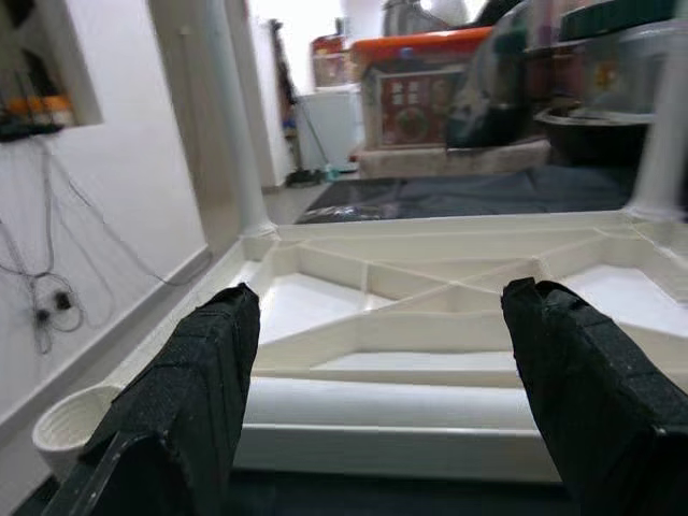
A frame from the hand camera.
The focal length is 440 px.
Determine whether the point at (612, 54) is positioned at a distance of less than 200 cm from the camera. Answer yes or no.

Yes.

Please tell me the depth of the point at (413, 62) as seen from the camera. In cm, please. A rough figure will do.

113 cm.

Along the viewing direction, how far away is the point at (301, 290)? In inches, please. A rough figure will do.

18 in.

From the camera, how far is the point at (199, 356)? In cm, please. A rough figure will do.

7 cm.

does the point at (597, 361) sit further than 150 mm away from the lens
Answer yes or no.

No.

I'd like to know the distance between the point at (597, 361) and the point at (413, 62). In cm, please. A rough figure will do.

118 cm.

